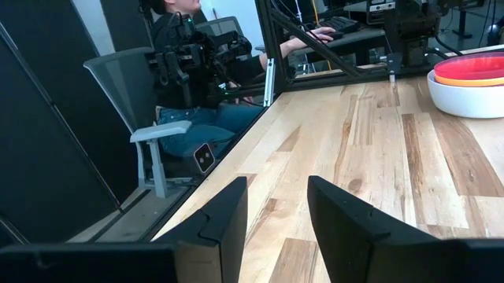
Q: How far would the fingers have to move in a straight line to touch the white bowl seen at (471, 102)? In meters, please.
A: 0.438
